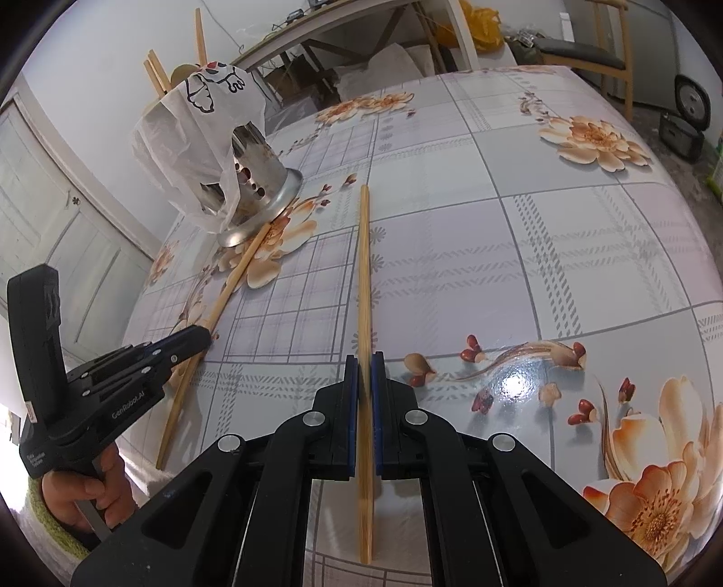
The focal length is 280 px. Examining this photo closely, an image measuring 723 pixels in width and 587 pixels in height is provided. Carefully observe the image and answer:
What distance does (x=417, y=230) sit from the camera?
168mm

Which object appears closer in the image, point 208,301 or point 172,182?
point 172,182

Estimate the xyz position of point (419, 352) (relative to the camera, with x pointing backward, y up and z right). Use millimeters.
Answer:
(-126, -26, 23)

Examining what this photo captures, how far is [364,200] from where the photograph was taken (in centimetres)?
20.1

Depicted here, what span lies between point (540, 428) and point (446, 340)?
0.059 metres

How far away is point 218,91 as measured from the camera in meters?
0.153

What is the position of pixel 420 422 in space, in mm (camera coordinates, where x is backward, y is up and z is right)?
(-76, -38, 15)

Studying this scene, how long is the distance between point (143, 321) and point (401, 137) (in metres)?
0.393

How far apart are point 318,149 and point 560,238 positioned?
0.289 m

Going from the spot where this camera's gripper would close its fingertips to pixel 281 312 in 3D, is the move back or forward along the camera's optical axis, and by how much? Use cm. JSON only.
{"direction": "forward", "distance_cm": 4.7}

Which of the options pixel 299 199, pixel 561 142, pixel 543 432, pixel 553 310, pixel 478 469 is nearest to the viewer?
pixel 478 469

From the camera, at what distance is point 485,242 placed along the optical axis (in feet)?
0.470

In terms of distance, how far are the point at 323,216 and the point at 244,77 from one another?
15.9cm

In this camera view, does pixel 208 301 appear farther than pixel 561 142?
Yes

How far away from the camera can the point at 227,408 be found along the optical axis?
150mm

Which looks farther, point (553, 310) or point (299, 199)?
point (299, 199)

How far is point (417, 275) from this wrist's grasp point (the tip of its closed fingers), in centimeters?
5.8

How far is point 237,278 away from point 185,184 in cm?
9.7

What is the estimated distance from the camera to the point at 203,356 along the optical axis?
0.615ft

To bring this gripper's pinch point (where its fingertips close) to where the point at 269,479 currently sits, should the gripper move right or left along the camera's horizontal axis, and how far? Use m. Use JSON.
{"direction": "left", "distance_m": 0.025}

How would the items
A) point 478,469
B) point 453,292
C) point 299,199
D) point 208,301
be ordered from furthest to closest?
point 299,199 → point 208,301 → point 453,292 → point 478,469

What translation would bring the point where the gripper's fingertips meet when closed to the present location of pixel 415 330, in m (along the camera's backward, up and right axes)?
(-0.004, 0.020, 0.021)

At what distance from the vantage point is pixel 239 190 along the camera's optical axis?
0.662 feet

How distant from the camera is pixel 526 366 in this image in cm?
10.2

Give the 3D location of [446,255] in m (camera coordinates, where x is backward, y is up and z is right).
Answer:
(-0.149, 0.023, 0.043)

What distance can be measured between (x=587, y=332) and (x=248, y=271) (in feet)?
0.781

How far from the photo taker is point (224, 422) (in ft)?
0.477
